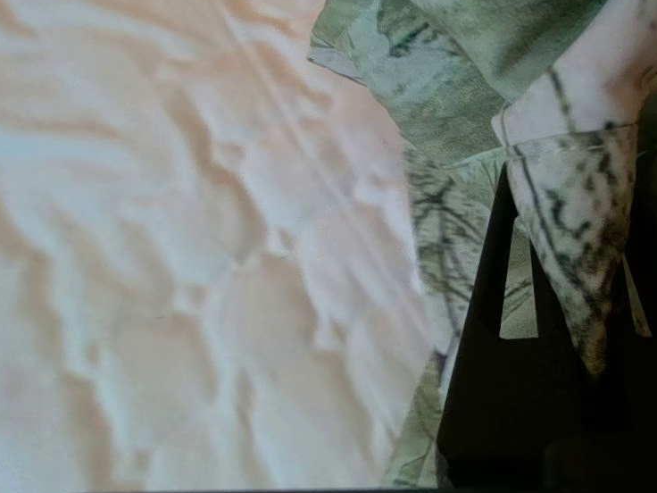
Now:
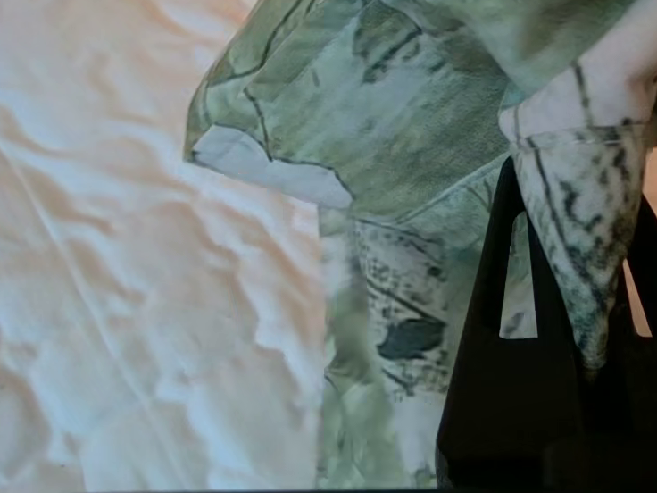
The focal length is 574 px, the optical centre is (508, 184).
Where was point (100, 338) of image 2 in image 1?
[296, 139]
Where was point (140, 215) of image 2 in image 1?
[317, 15]
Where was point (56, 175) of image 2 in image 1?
out of view
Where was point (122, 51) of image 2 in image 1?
out of view
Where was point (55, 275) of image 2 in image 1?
[247, 77]
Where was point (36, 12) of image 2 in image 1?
out of view
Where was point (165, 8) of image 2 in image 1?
out of view
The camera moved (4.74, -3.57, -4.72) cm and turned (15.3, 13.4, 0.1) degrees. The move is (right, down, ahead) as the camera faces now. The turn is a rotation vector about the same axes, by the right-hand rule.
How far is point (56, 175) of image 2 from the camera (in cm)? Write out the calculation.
In image 1: out of view, so can't triangulate
Depth by eye ≈ 40.6 cm
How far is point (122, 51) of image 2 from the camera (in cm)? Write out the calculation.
In image 1: out of view, so can't triangulate
Depth by eye ≈ 46.4 cm
